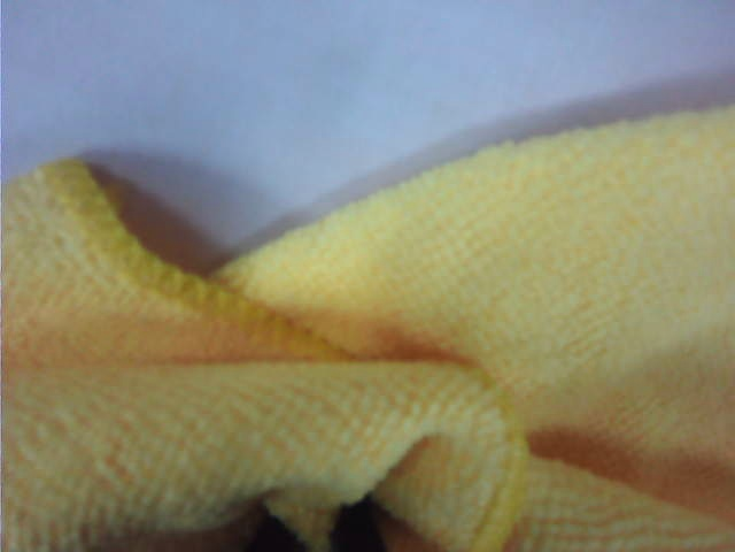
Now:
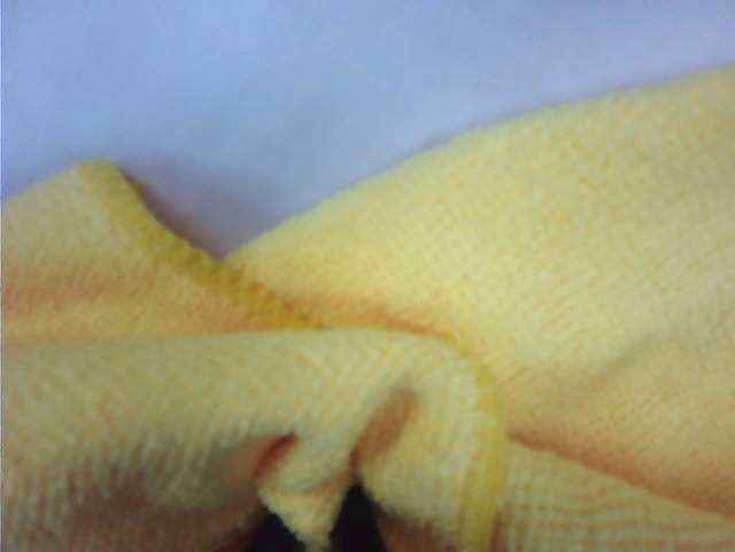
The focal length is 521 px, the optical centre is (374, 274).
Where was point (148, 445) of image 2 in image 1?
moved
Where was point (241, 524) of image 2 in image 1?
moved
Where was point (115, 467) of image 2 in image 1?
moved
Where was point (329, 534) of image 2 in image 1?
moved
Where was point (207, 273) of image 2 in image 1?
moved
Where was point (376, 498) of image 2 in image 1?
moved
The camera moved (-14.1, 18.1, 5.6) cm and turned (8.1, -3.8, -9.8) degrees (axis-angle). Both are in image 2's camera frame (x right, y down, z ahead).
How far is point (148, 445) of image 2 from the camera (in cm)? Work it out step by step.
Match in image 1: it moved, so can't triangulate
Depth by eye: about 6.8 cm
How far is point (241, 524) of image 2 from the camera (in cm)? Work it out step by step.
Match in image 1: it moved, so can't triangulate
Depth by eye: about 8.1 cm
